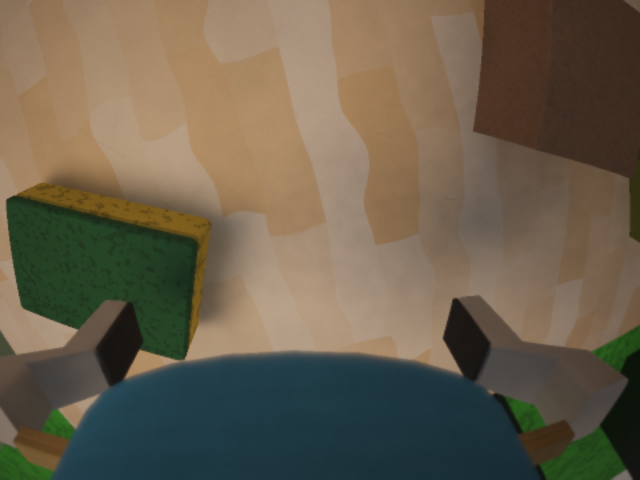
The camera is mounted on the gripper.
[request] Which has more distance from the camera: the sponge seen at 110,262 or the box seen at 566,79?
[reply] The sponge, I'd say.
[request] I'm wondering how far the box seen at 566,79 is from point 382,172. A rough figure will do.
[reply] The distance is about 8 cm.
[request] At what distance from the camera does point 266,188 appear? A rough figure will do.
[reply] Point 266,188 sits about 14 cm away.
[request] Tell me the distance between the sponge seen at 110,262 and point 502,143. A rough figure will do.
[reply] Just about 17 cm.
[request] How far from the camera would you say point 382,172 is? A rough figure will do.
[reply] Approximately 14 cm.
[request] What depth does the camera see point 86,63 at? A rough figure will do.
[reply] It's 11 cm away.
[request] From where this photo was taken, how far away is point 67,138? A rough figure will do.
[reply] Maybe 12 cm.
